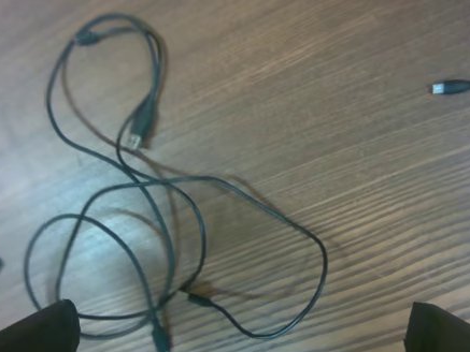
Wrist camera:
1. Whether the small plug near (453, 86) is to the gripper's right.
Yes
2. how much further forward from the gripper tips to the small plug near (453, 86)
[cm]
21.4 cm
3. Along the tool's up/down axis, how far is the small plug near (453, 86) from the gripper's pointing line, in cm?
Up 3.4 cm
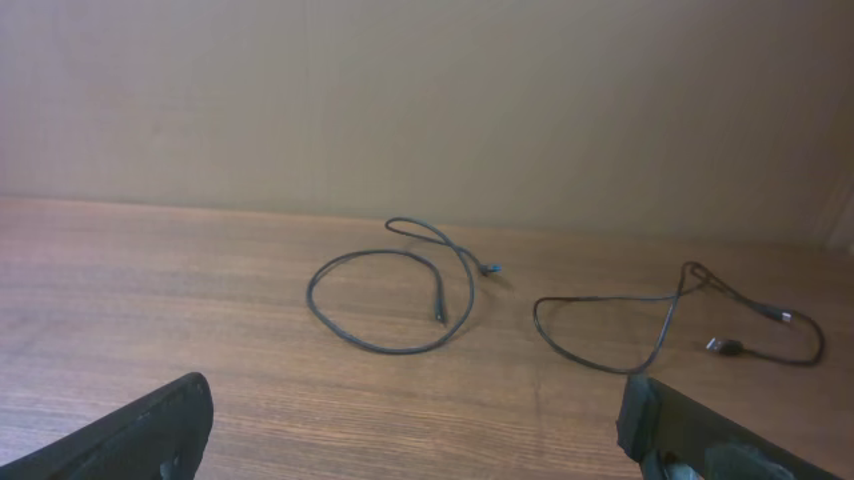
4. Whether the small plug near (725, 347) is to the gripper's right.
Yes
5. how much further forward from the gripper tips to the small plug near (725, 347)
[cm]
24.5 cm
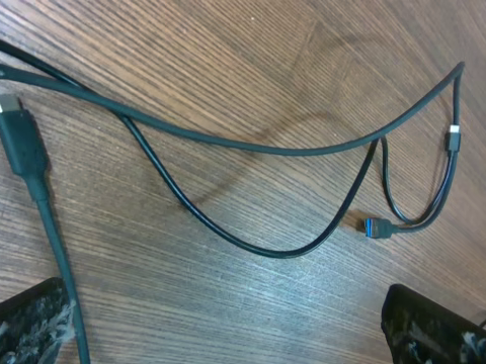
6. Whether the small plug near (379, 226) is to the gripper's right.
Yes
7. how much further forward from the gripper tips to the small plug near (379, 226)
[cm]
12.5 cm
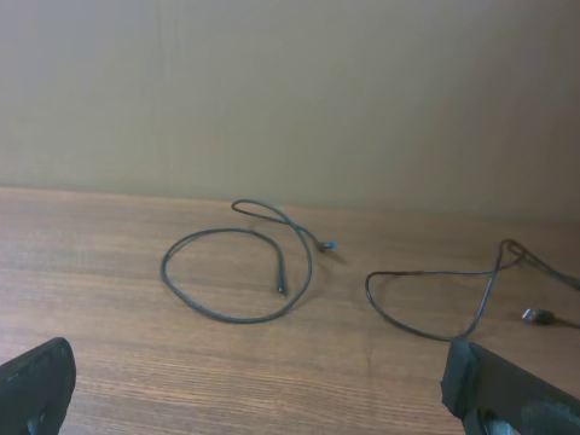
8. Whether the small plug near (537, 315) is to the gripper's right.
Yes
9. how much further forward from the gripper tips to the small plug near (537, 315)
[cm]
24.6 cm
